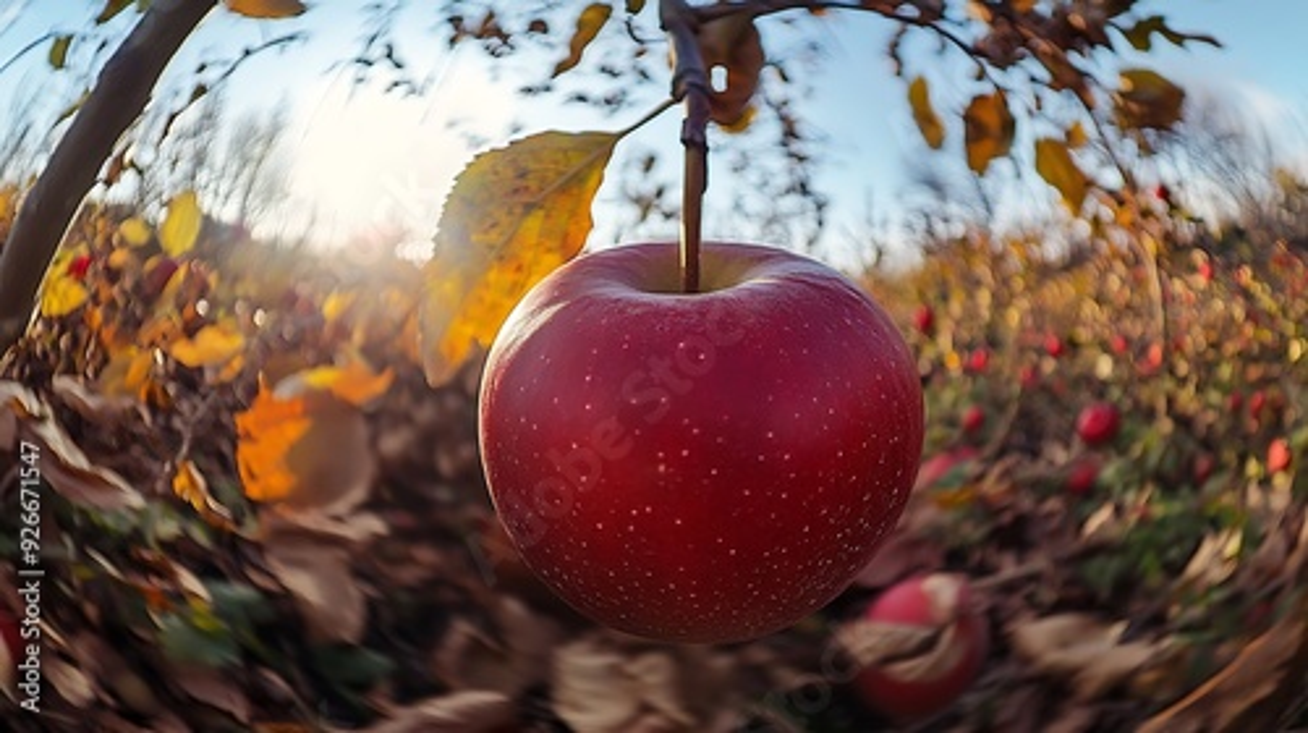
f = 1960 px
A grasp on the red apple located at x=699, y=438 requires a jaw opening of about 80 mm.
The camera depth at the yellow foliage located at x=506, y=236 is 366 mm.
